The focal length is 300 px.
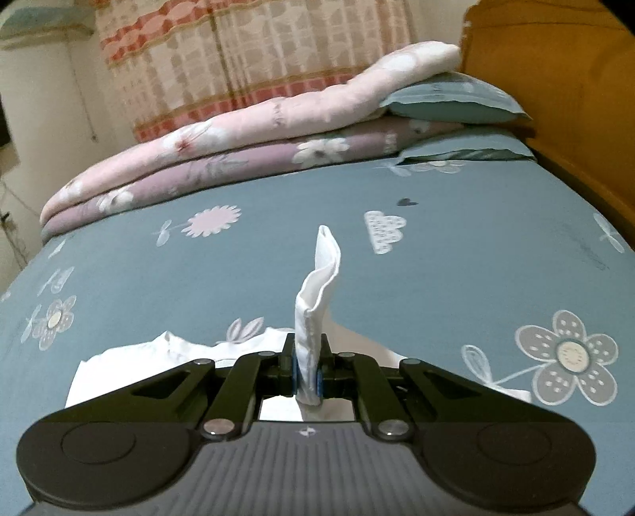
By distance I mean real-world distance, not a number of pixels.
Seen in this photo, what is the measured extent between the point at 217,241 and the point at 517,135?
911mm

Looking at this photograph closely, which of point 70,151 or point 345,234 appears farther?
point 70,151

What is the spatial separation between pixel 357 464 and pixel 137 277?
2.048ft

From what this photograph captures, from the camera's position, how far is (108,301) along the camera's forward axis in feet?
1.67

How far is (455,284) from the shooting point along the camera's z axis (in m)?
0.37

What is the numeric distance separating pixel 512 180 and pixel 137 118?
271.8 cm

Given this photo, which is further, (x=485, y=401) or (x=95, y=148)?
(x=95, y=148)

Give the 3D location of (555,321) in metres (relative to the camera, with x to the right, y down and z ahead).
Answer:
(0.320, 0.064, 0.278)

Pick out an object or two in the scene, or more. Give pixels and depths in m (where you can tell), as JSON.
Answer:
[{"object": "teal pillow", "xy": [449, 99], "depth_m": 0.602}, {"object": "patterned curtain", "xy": [238, 60], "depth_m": 1.725}, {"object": "wooden headboard", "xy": [548, 79]}, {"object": "shirt", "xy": [159, 353], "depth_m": 0.371}]

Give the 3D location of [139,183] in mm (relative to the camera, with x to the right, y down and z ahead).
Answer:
(-592, -311, 886)

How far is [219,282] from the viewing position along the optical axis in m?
0.48

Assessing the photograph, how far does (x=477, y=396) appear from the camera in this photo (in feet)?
0.22

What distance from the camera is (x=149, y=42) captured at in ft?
5.18

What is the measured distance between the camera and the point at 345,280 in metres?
0.42

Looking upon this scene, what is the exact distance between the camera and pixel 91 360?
0.38m

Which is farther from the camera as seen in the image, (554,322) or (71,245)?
(71,245)

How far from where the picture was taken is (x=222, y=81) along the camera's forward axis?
184.0 centimetres

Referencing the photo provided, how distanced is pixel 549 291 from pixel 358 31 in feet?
6.99
